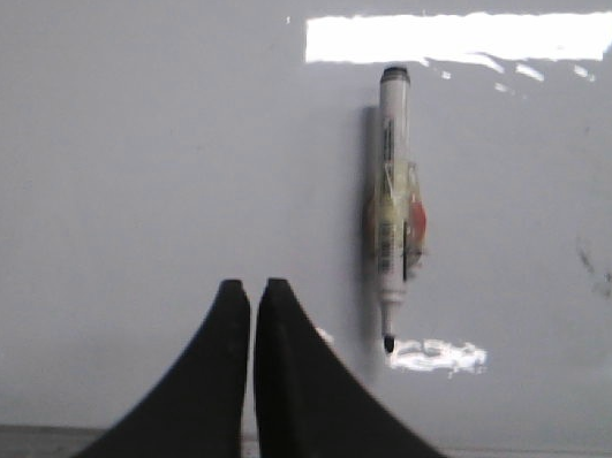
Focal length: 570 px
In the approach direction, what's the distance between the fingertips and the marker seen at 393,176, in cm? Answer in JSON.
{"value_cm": 15.6}

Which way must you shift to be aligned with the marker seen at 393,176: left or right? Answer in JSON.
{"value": "right"}

